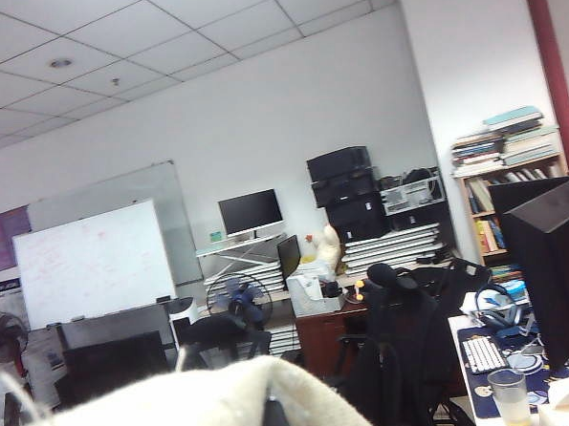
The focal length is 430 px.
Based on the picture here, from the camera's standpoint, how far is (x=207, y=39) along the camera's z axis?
3.345m

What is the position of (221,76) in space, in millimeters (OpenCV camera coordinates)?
(-574, -1241, 3999)

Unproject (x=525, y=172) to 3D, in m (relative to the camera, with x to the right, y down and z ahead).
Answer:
(1.668, -0.281, 2.992)

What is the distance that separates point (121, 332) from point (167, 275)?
842mm

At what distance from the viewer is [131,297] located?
12.330ft

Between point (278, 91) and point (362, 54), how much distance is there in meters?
0.783

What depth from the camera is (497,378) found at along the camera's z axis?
1.159 meters

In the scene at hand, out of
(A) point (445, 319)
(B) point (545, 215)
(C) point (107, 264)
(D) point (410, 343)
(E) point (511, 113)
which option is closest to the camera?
(B) point (545, 215)

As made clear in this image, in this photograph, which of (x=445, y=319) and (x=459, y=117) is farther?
(x=459, y=117)

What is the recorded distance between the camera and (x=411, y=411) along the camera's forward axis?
163.4 cm

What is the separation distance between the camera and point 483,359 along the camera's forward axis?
1533 millimetres

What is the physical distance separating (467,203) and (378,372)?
67.84 inches

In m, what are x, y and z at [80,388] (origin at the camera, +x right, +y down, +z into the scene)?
(-1.805, 1.557, 3.904)

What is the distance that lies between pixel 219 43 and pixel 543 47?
95.15 inches

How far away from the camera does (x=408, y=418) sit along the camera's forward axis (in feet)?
5.368

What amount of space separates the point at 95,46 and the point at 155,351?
8.010ft

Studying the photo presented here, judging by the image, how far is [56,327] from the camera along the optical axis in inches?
155.82

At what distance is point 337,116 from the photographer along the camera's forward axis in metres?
3.780

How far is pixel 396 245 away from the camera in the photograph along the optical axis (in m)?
3.478

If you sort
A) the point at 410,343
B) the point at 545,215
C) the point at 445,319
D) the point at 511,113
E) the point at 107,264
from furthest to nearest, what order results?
1. the point at 107,264
2. the point at 511,113
3. the point at 445,319
4. the point at 410,343
5. the point at 545,215

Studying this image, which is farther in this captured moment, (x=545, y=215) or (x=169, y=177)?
(x=169, y=177)

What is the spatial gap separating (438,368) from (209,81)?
3.106 meters

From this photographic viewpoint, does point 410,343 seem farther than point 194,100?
No
